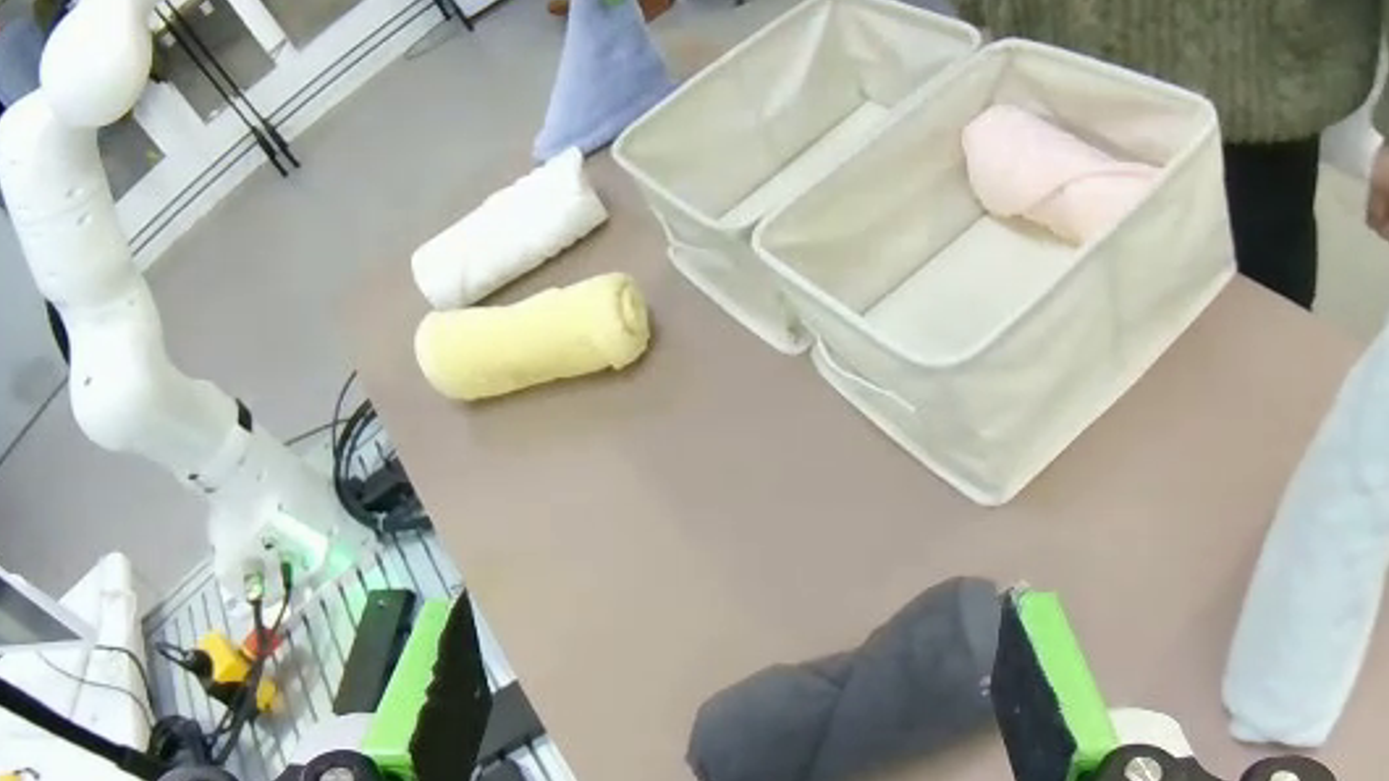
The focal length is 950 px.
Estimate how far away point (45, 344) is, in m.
3.617
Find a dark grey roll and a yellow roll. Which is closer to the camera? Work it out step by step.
Dark grey roll: pixel (798, 729), depth: about 49.2 cm
Yellow roll: pixel (488, 349), depth: about 83.6 cm
Compare the depths: 49.2 < 83.6
Closer to the camera: dark grey roll
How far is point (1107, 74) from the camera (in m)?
0.638
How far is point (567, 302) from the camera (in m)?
0.818
